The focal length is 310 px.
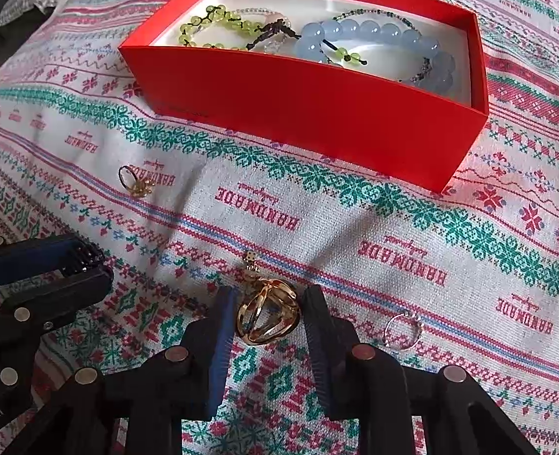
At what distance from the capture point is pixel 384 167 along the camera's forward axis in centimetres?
14.0

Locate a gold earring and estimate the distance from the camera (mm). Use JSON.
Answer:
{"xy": [137, 184], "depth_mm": 165}

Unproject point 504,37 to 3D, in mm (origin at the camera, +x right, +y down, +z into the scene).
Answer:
(199, -163, 171)

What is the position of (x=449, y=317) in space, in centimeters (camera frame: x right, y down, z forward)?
(7.4, 3.9, 11.3)

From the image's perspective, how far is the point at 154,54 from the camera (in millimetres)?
127

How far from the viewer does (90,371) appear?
2.59 inches

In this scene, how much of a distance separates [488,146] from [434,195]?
2.25 inches

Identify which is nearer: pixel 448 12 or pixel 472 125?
pixel 472 125

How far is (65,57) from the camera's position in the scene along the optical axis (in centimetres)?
20.2

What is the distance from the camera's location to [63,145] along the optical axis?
0.582 ft

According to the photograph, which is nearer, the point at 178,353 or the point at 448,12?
the point at 178,353

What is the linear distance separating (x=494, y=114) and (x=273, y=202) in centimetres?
15.5

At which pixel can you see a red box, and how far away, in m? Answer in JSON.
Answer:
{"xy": [320, 114], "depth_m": 0.127}

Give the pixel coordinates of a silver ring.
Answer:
[402,330]

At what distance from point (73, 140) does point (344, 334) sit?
212 mm

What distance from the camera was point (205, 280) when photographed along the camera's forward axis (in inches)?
5.24

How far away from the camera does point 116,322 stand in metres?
0.129

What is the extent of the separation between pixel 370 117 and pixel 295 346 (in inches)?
3.95

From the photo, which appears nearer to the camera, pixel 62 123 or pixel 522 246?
pixel 522 246

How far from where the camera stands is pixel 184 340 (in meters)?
0.087
